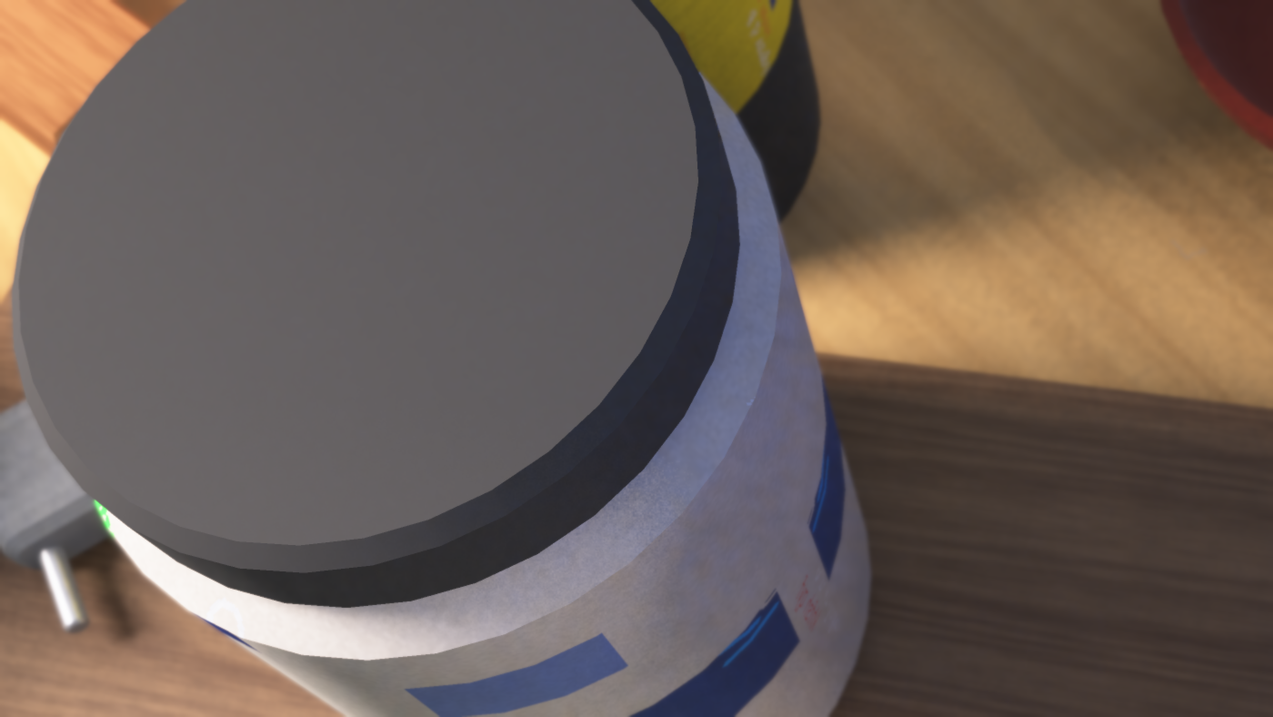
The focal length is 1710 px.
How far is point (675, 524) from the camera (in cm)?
17.5
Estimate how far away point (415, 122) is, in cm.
17.8
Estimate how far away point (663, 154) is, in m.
0.17
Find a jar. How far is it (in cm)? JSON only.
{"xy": [447, 361], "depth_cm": 16.5}
